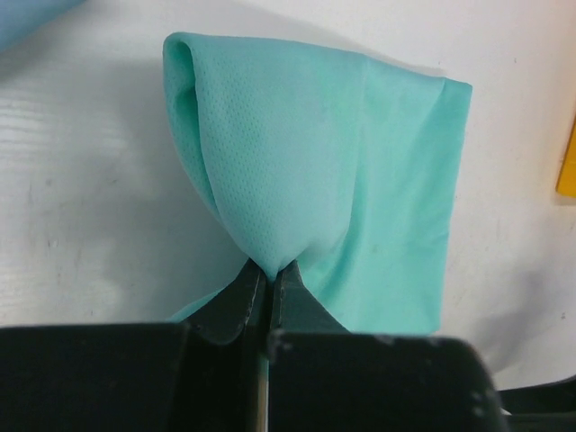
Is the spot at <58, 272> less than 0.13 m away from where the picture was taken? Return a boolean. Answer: False
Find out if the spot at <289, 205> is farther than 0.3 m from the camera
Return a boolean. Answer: False
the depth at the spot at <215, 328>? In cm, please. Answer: The depth of the spot at <215, 328> is 7 cm.
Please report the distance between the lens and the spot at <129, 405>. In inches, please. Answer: The z-distance from the camera to the spot at <129, 405> is 1 in.
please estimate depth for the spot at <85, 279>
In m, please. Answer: The distance between the lens and the spot at <85, 279> is 0.18 m.
